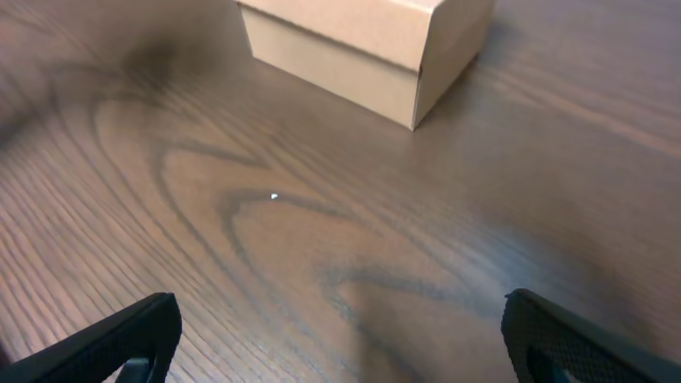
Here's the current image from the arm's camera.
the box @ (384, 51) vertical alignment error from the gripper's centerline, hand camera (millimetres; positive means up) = 59
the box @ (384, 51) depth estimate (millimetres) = 246
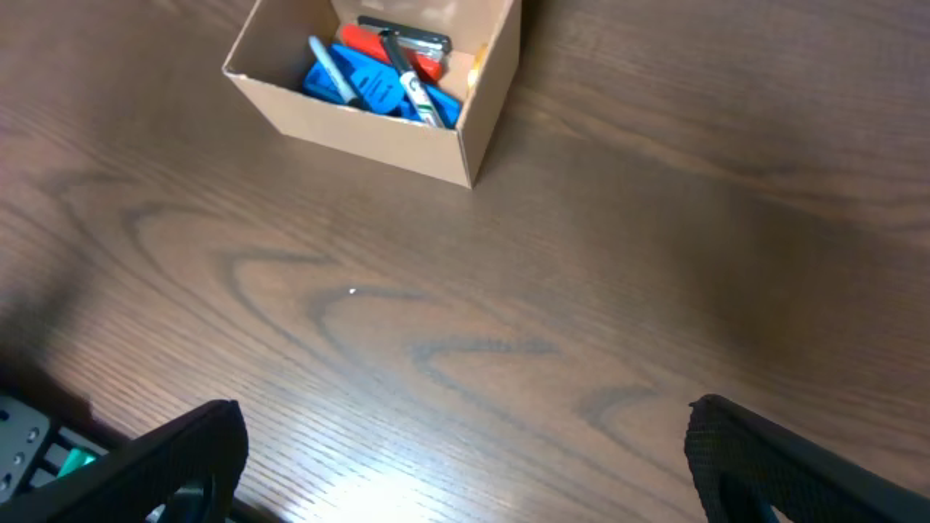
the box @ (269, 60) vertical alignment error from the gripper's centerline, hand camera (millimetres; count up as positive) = 60
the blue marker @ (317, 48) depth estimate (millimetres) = 419
